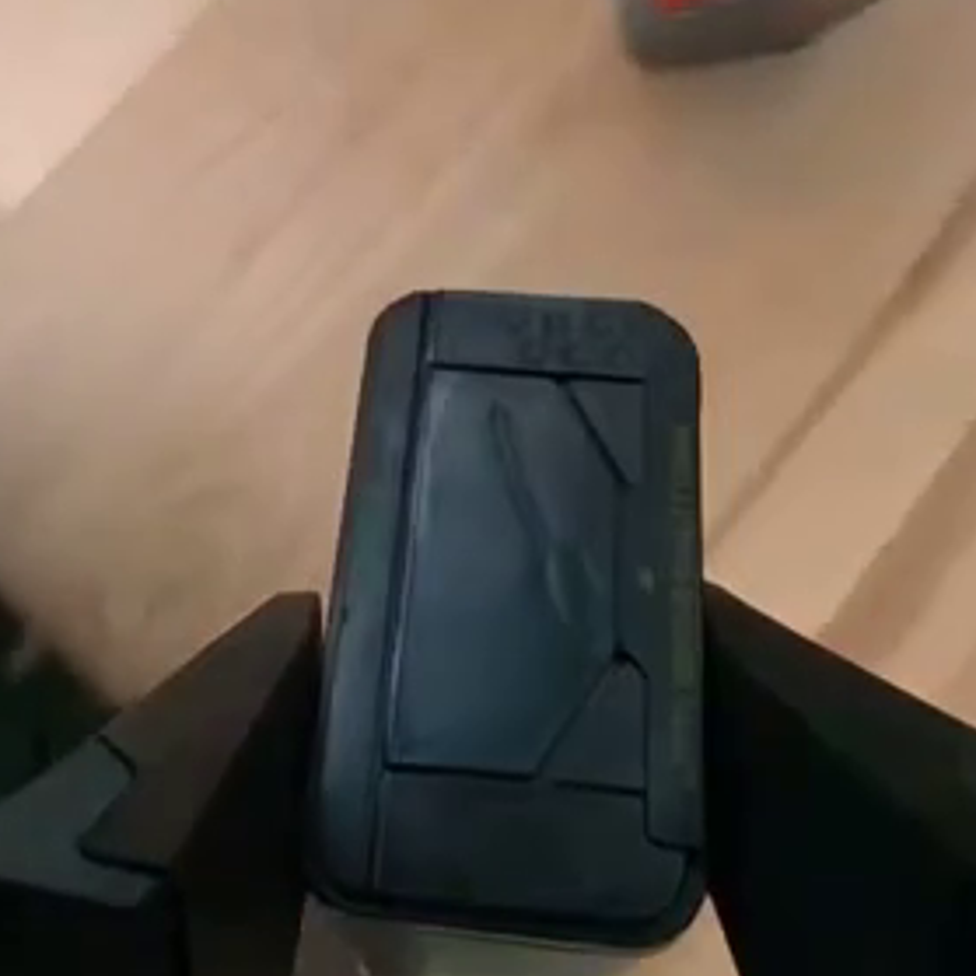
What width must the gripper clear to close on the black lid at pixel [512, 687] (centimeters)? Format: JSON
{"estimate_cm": 2.9}

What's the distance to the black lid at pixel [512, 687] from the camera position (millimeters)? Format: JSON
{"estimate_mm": 87}

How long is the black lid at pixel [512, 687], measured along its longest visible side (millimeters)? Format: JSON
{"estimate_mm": 53}

